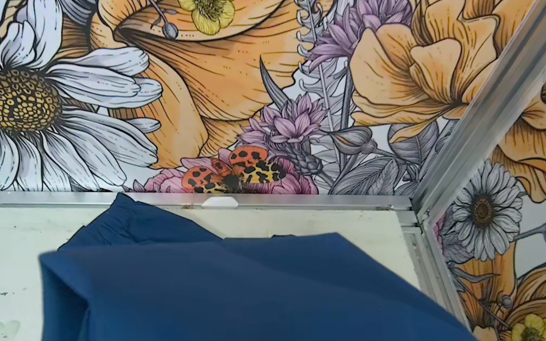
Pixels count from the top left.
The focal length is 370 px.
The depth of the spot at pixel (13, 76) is 0.413 metres.
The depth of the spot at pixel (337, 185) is 0.587 metres.
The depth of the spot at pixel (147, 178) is 0.531 metres.
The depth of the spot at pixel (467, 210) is 0.537 metres.
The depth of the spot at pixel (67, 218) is 0.478 metres.
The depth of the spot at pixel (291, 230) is 0.514 metres.
